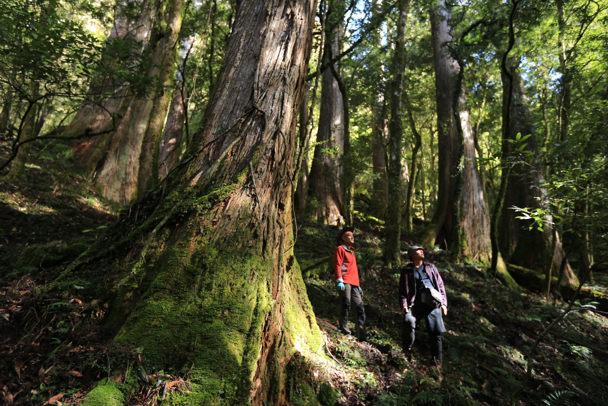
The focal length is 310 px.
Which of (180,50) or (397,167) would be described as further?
(180,50)

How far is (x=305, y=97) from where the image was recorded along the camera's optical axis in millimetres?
6742

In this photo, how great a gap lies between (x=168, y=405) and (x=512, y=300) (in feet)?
27.9

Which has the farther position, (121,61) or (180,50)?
(180,50)

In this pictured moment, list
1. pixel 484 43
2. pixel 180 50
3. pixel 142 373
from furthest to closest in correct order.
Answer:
pixel 180 50
pixel 484 43
pixel 142 373

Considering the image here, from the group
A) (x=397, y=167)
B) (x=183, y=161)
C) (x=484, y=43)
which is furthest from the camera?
(x=484, y=43)

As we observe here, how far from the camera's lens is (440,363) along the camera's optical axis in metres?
4.75

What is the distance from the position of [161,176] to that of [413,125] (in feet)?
33.3

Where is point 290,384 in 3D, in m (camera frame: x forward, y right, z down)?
(3.13, -0.13, 1.83)

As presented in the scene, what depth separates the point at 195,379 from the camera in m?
2.40

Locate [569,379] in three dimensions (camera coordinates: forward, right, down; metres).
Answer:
(4.99, 4.27, 2.82)

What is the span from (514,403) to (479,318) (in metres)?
2.85

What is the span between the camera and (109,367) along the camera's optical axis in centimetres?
223

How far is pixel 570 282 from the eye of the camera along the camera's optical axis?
9.04 meters

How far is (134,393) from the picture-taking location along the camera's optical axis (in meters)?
2.19

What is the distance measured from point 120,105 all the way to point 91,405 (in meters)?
11.6

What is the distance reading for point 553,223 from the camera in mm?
4141

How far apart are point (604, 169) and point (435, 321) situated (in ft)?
10.1

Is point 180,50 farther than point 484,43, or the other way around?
point 180,50

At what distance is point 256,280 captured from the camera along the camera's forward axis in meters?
3.06

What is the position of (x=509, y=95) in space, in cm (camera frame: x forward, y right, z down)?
(728, 481, -252)

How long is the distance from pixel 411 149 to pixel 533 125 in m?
7.53

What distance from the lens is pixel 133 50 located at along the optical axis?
9.14m
